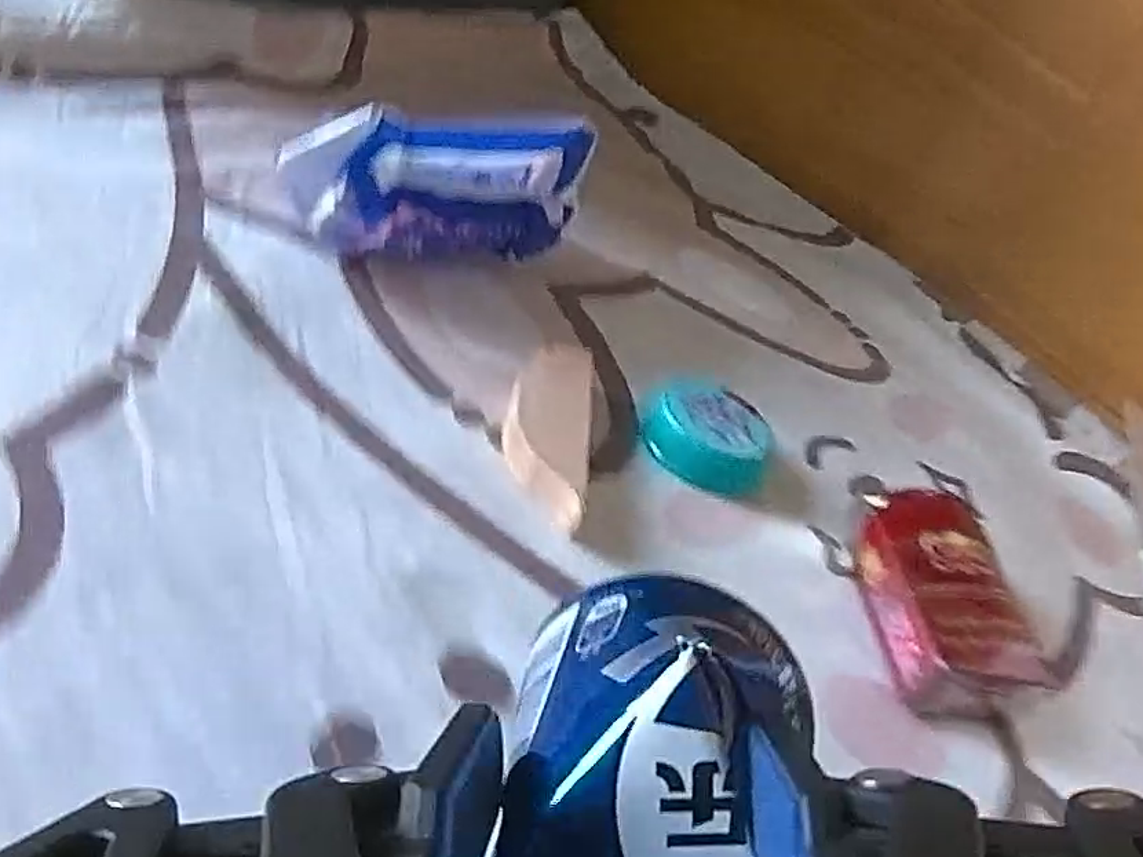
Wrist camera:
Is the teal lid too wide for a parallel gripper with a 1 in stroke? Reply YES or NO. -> YES
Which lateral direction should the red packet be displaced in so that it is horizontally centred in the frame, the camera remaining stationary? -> left
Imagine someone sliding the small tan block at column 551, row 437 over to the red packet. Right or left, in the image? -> right
